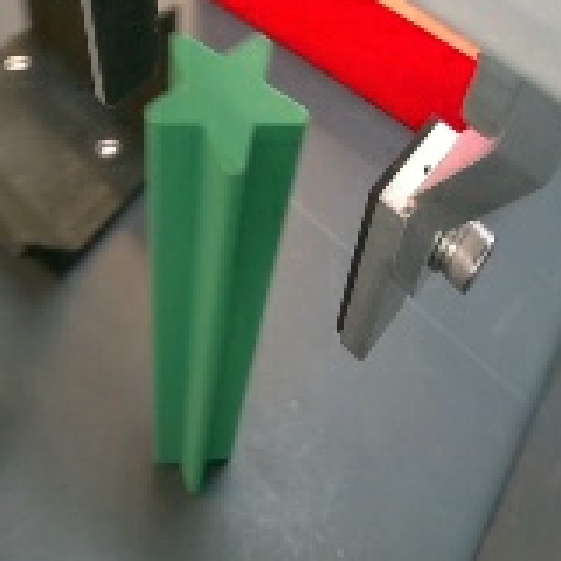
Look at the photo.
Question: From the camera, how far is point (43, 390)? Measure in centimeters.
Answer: around 23.6 cm

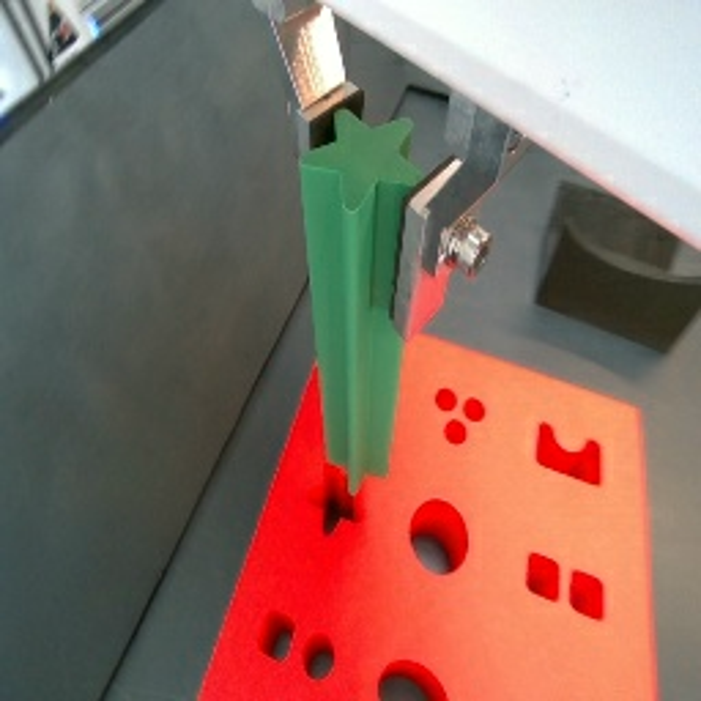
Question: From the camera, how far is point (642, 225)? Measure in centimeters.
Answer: around 41.8 cm

